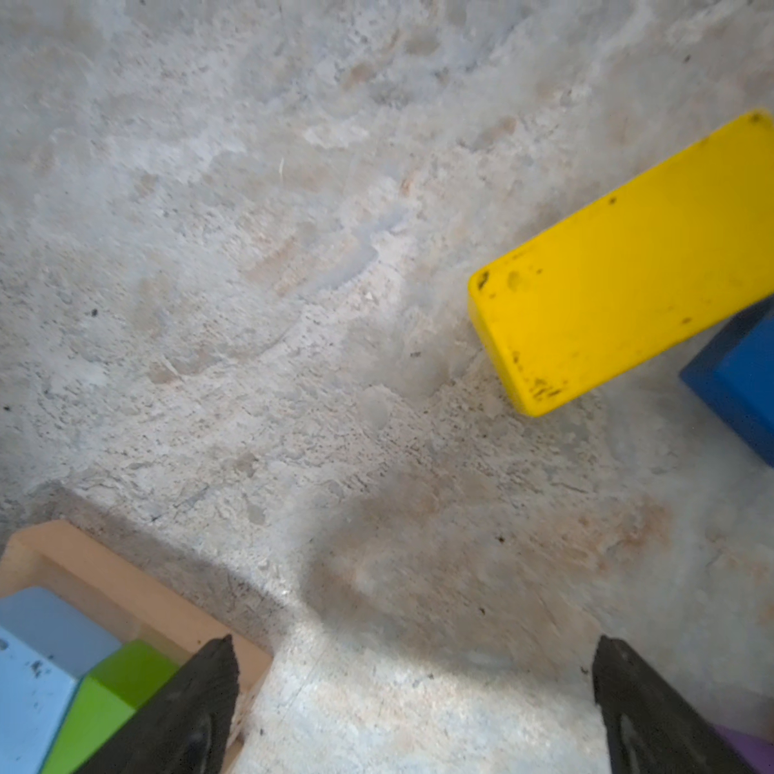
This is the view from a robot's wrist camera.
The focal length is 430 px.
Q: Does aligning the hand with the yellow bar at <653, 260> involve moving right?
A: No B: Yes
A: B: Yes
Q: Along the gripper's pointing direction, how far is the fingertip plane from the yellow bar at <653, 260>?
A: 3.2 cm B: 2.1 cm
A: B: 2.1 cm
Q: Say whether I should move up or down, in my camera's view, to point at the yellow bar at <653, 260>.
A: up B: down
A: A: up
